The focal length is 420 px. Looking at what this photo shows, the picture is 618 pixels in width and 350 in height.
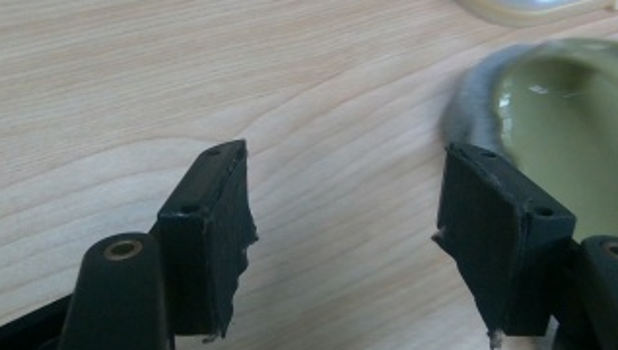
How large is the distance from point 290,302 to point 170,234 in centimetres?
8.3

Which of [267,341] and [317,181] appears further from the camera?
[317,181]

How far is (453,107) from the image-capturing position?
0.565 ft

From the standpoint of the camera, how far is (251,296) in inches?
5.84

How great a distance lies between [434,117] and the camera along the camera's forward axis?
0.592 feet

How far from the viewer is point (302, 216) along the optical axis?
160mm

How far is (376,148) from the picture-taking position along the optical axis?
0.17 metres

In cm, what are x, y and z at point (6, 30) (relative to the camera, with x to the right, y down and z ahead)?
(-13.7, -6.6, 18.6)

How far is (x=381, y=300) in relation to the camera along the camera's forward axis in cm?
15.0

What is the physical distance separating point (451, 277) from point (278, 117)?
3.61 inches

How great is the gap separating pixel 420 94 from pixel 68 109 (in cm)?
15.0

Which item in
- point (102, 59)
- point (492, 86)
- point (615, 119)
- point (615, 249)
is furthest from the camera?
point (102, 59)

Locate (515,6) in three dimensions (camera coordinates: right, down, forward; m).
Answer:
(0.096, -0.078, 0.193)

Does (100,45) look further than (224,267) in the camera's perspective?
Yes

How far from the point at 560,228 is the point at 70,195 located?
15.9 centimetres

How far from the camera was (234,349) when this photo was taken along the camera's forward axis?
0.14 metres

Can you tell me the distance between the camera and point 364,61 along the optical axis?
0.625 ft

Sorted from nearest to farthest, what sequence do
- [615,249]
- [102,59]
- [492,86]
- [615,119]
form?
1. [615,249]
2. [615,119]
3. [492,86]
4. [102,59]

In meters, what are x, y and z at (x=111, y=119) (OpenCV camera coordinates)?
(-0.082, -0.023, 0.172)

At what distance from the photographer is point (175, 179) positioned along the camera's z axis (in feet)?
0.54

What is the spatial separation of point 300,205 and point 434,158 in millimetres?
59

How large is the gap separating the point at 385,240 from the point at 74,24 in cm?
16.9
